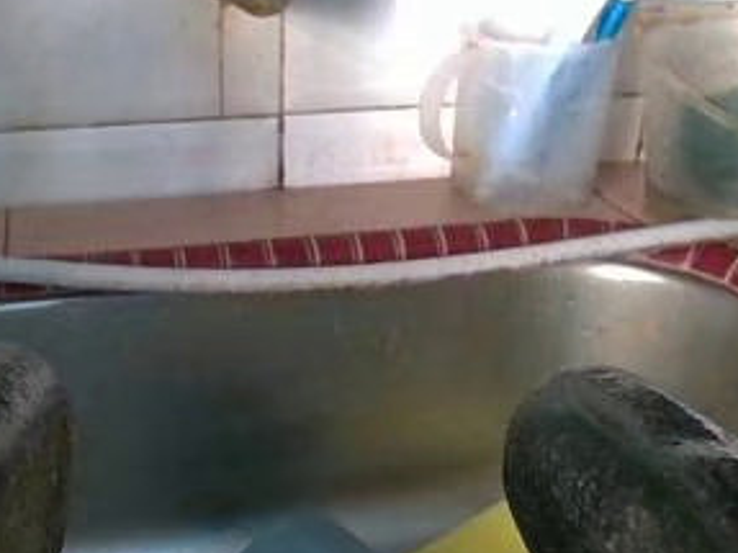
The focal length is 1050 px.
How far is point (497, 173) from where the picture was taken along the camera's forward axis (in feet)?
1.580

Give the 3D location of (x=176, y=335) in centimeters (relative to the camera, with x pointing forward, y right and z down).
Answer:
(42.7, -8.1, 2.5)

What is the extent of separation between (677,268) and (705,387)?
0.052 meters

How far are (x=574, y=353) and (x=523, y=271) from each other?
0.161 feet

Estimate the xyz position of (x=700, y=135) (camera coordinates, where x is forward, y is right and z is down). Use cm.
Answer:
(45.7, 13.6, -5.8)

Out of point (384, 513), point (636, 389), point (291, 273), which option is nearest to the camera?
point (636, 389)

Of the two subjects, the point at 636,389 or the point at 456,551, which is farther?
the point at 456,551

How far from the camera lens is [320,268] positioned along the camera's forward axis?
43.5cm

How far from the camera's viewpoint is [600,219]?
0.488 m

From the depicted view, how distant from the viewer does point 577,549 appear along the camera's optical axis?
3.67 inches

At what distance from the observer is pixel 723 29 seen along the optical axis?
1.450 ft

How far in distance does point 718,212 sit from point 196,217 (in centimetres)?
22.7

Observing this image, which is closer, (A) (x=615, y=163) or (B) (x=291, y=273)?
(B) (x=291, y=273)

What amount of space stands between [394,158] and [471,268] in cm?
9.9

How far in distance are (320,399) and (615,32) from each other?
0.663ft

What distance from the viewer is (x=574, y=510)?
0.094 m

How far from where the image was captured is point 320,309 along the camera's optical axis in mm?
443

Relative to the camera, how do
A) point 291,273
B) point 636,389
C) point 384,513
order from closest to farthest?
point 636,389 → point 291,273 → point 384,513

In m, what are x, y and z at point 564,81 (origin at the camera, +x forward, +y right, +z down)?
(0.465, 0.082, -0.084)

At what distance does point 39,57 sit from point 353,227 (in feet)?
0.527

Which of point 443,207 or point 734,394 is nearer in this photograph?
point 734,394

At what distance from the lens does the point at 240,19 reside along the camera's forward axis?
47.6 centimetres

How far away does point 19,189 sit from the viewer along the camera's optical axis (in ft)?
1.544
